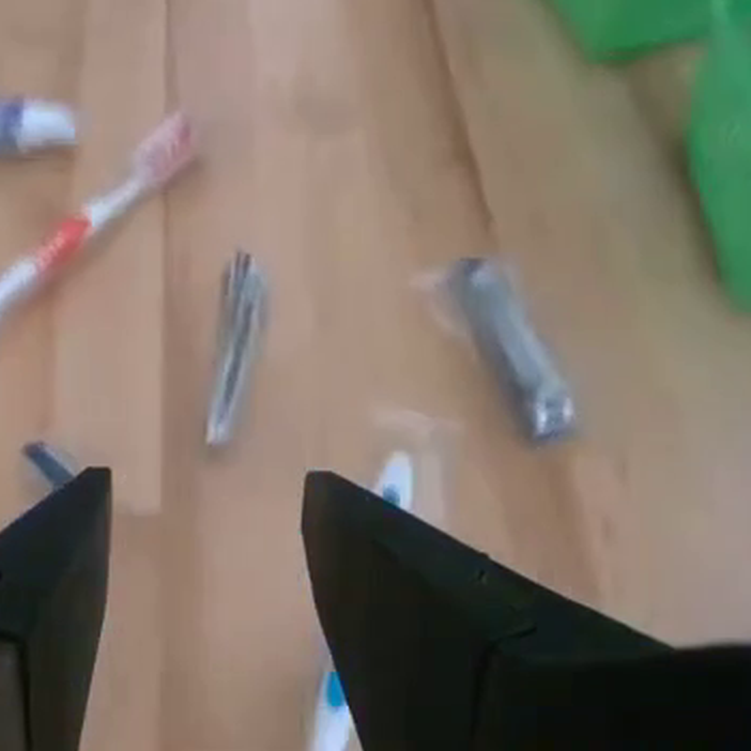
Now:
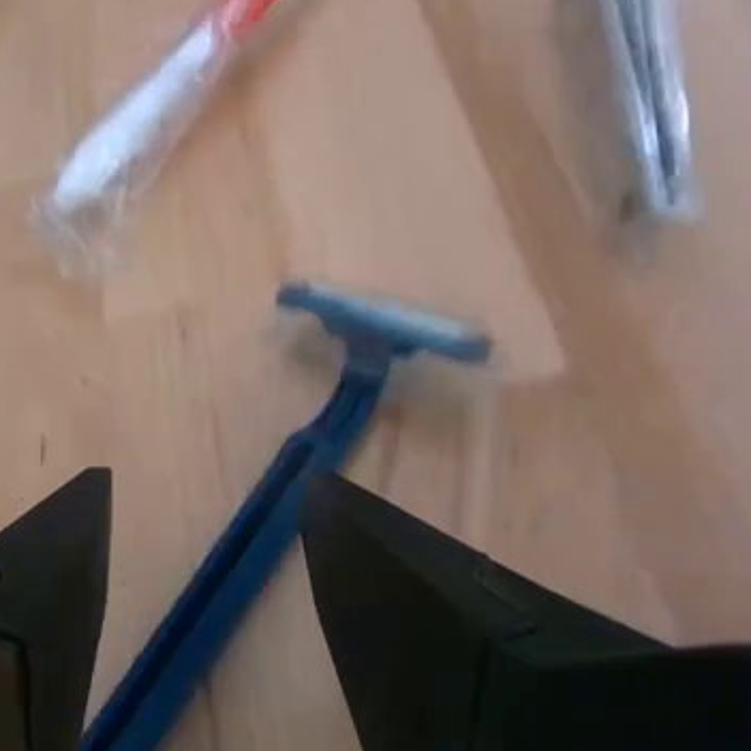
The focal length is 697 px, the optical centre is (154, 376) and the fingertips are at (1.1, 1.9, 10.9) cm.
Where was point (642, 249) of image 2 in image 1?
[218, 453]
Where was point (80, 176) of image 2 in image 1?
out of view
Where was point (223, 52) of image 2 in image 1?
[39, 279]
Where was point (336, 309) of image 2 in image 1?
[53, 464]
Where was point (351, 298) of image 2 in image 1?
[58, 460]
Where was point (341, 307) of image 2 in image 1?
[56, 463]
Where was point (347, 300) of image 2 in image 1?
[60, 461]
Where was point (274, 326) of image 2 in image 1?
[21, 465]
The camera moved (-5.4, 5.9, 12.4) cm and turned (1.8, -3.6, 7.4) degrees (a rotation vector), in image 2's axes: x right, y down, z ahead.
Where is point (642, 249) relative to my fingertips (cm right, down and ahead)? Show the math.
Match in image 1: (218, 453)
Lens distortion: small
Corrected for the turn = (218, 453) rotated by (-1.8, 3.6, -7.4) degrees = (274, 464)
Shift in x = 274 - 642 = -368 px
Pixels from centre = 274 - 154 = 120 px
Depth = (focal length * move right - pixels from centre * move ahead) / shift = (697 * (-5.4) - 120 * 12.4) / (-368) = (-3763.8 - 1488) / (-368) = -5251.8 / (-368) = 14.3 cm
Right of the camera ≈ 10.2 cm
Down from the camera ≈ -2.6 cm
Offset = (right, down, depth) - fingertips = (10.2, -2.6, 14.3) - (1.1, 1.9, 10.9) = (9.1, -4.5, 3.4) cm
Is that point where the fingertips would close? no
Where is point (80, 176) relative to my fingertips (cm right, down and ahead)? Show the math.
Match in image 1: out of view, so can't triangulate
Depth by eye ≈ 17.8 cm
Right of the camera = (x - centre x) * depth / focal length = (80 - 154) * 17.8 / 697 = -1.9 cm
Down from the camera = (y - centre y) * depth / focal length = (176 - 376) * 17.8 / 697 = -5.1 cm
Offset = (right, down, depth) - fingertips = (-1.9, -5.1, 17.8) - (1.1, 1.9, 10.9) = (-3.0, -7.0, 6.9) cm
Is that point where the fingertips would close? no
